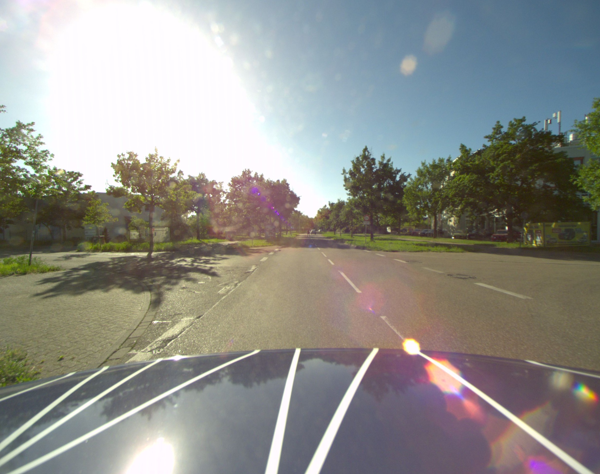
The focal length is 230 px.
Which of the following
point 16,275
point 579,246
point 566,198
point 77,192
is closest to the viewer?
point 16,275

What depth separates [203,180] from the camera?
2711 cm

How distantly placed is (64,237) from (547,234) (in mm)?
49025

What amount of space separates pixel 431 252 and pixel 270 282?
537 inches

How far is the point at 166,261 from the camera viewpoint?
12578 millimetres

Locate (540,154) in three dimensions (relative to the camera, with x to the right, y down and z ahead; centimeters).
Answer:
(1869, -645, 1792)

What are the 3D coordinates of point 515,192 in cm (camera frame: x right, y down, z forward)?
(1806, -369, 1938)

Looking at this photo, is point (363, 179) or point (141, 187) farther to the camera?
point (363, 179)

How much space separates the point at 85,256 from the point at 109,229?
1956 cm

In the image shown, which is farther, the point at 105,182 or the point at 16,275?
the point at 105,182

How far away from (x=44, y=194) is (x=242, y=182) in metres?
37.6

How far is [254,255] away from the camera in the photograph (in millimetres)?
15220

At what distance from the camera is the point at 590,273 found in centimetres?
903

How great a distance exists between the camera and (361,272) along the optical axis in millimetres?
9017

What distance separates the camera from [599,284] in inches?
283

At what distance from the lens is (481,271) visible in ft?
30.5

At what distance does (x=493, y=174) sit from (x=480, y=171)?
6.21 ft

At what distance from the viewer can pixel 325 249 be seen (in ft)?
61.1

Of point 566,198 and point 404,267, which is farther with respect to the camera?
point 566,198

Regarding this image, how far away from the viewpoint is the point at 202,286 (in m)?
7.08

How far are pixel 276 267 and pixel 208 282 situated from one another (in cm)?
337

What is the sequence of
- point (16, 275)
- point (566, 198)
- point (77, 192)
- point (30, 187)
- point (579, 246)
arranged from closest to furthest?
1. point (16, 275)
2. point (30, 187)
3. point (579, 246)
4. point (566, 198)
5. point (77, 192)

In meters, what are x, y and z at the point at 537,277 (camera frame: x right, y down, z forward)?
(8.41, 1.42, 8.23)
